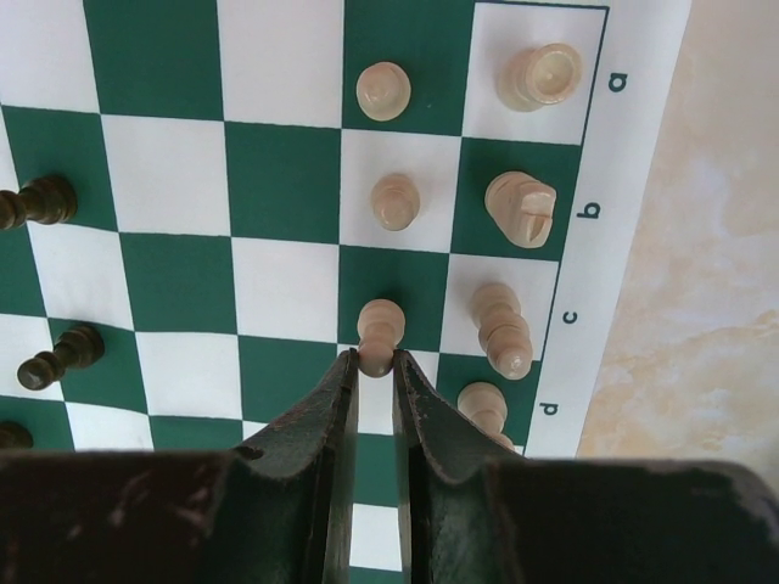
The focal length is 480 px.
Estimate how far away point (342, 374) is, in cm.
11.8
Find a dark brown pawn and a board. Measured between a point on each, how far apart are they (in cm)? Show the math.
Dark brown pawn: at (79, 347), depth ≈ 17.0 cm
Board: at (223, 252), depth ≈ 16.3 cm
Offset in the image plane ≈ 6.4 cm
Depth offset = 17.0 − 16.3 = 0.7 cm
Distance = √(offset in the image plane² + depth offset²) = √(6.4² + 0.7²) = 6.4 cm
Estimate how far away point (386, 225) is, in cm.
13.1
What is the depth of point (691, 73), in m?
0.14
